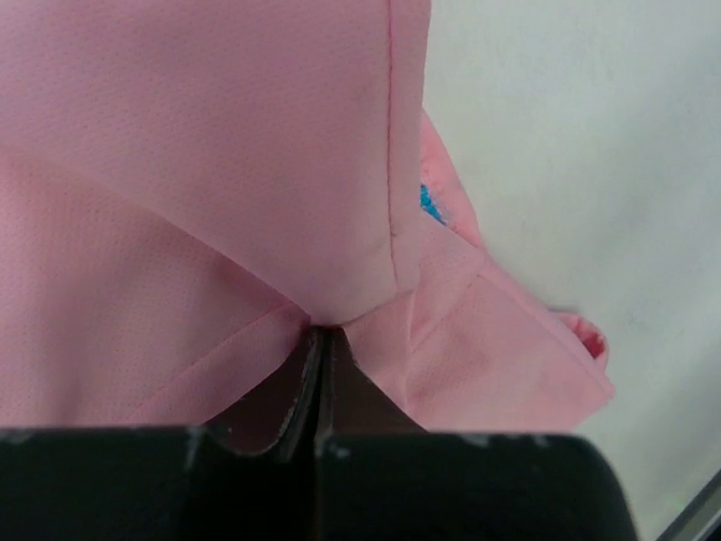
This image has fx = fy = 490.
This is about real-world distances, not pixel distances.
Measured point to point, point <479, 266> and point <77, 194> are 12.2 cm apart.
Measured point to point, point <24, 220> and the blue neck label seen at <428, 204> are 11.1 cm apart.
Measured point to point, point <273, 143> and point <191, 325> are 5.5 cm apart.
